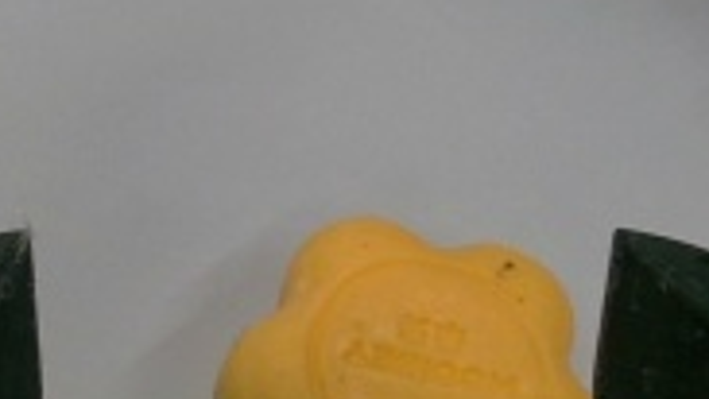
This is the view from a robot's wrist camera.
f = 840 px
**quick check: the spot at pixel 149,71 or the spot at pixel 56,319 closer to cam?**
The spot at pixel 56,319

**Depth reading at the spot at pixel 164,98? Roughly is fine. Don't use digits.**
Eight inches

**Please determine how far apart the spot at pixel 435,389 and the spot at pixel 699,56 are. Roughly is fine. Don't use digits.**
Six inches

**At what distance from the camera does the spot at pixel 110,234 appear? Roughly is fine. Don't use digits.**
Seven inches

**Is the spot at pixel 571,292 in excess of 3.7 inches from the lens? Reply YES or NO.**
YES

**If you measured from the camera, would the spot at pixel 435,389 or the spot at pixel 699,56 be closer?**
The spot at pixel 435,389

